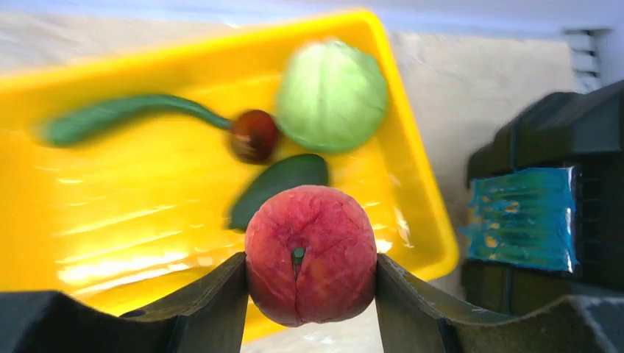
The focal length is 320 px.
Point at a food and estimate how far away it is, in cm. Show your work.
Position in the image: (310, 229)
Opposite edges: (301, 186), (319, 322)
Span in pixels = sqrt((319 - 301)^2 + (322 - 186)^2) = 137 px
Real span: about 5.3 cm
Depth = focal length * real span / span in pixels = 320 * 5.3 / 137 = 12.4 cm
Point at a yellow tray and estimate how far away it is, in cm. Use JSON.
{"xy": [115, 202], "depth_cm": 29.6}
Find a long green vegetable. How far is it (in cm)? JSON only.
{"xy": [90, 120], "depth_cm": 28.0}
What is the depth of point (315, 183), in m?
0.28
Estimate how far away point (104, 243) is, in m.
0.29
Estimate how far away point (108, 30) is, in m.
0.33
